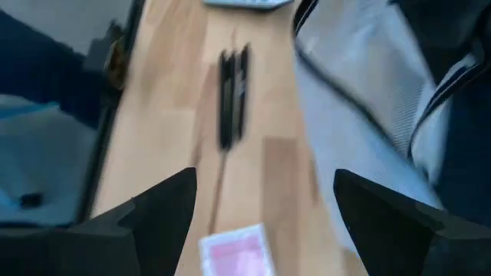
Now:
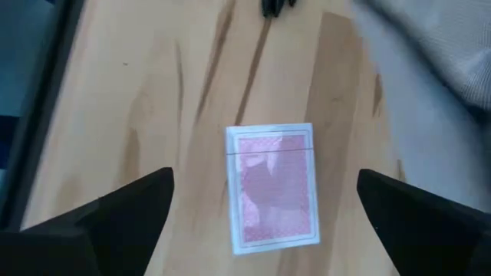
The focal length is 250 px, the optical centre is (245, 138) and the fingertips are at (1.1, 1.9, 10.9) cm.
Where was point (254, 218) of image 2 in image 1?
out of view
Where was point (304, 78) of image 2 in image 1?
[256, 189]
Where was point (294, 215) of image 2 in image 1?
out of view
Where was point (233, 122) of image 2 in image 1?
[206, 233]
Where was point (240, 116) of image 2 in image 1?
[212, 227]
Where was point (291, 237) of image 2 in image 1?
out of view
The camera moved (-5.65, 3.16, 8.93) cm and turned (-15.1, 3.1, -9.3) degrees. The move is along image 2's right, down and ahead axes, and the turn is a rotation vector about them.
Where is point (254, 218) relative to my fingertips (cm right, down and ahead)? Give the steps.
Same point in image 1: out of view, so can't triangulate
Estimated depth ≈ 19.6 cm
Right of the camera = (x − centre x) × depth ÷ focal length = (254 − 245) × 19.6 ÷ 250 = 0.7 cm
Down from the camera = (y − centre y) × depth ÷ focal length = (218 − 138) × 19.6 ÷ 250 = 6.3 cm
From the fingertips = (right, down, depth) − fingertips = (0.7, 6.3, 19.6) − (1.1, 1.9, 10.9) = (-0.4, 4.4, 8.7) cm
Would the fingertips close on that exact spot? no
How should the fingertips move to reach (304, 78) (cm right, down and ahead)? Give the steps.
Same point in image 1: (256, 189)
Lens distortion: small
Corrected for the turn = (256, 189) rotated by (15.1, -3.1, 9.3) degrees = (239, 123)
Parallax in x = 239 − 304 = -65 px
Pixels from centre = 239 − 245 = -6 px
Depth = (focal length × move right − pixels from centre × move ahead) ÷ parallax = (250 × (-5.65) − (-6) × 8.93) ÷ (-65) = (-1412.5 − (-53.58)) ÷ (-65) = -1358.92 ÷ (-65) = 20.9 cm
Right of the camera = (x − centre x) × depth ÷ focal length = (304 − 245) × 20.9 ÷ 250 = 4.9 cm
Down from the camera = (y − centre y) × depth ÷ focal length = (78 − 138) × 20.9 ÷ 250 = -5.0 cm
From the fingertips = (right, down, depth) − fingertips = (4.9, -5.0, 20.9) − (1.1, 1.9, 10.9) = (3.8, -6.9, 10.0) cm
Would the fingertips close on that exact spot? no
